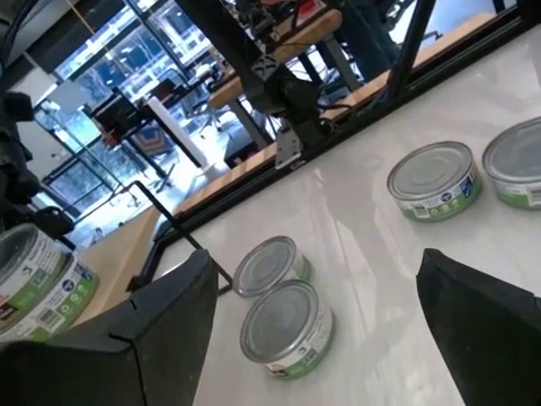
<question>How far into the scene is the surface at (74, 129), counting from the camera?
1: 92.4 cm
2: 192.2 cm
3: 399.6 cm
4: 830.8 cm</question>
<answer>3</answer>
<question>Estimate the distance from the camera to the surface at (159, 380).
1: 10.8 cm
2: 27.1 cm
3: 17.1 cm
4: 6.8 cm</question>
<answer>4</answer>
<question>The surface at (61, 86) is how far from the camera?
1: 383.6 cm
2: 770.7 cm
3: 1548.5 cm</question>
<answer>1</answer>
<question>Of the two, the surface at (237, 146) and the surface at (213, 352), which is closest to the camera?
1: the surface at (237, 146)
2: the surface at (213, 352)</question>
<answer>2</answer>
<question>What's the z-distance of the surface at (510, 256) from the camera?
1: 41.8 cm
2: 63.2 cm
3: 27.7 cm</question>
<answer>3</answer>
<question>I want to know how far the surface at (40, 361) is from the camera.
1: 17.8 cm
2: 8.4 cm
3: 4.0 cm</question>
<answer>3</answer>
